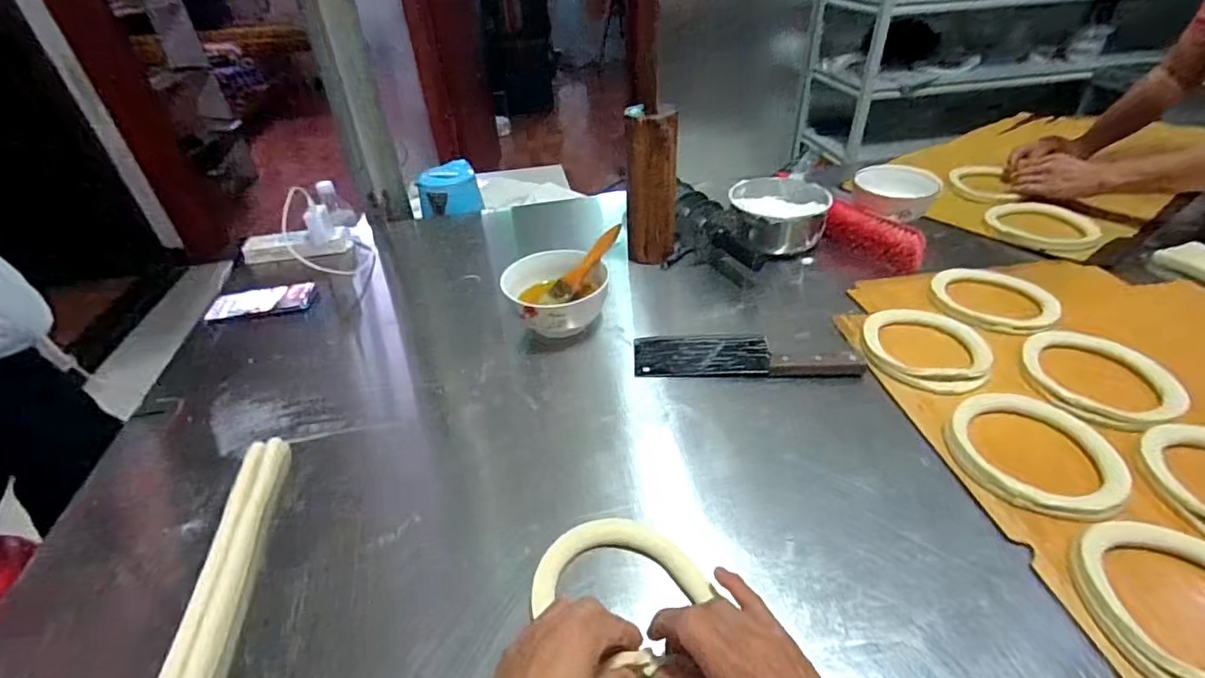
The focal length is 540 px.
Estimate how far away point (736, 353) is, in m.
0.69
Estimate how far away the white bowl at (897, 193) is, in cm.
95.7
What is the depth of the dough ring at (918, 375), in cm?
68.6
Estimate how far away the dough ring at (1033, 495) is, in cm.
53.1
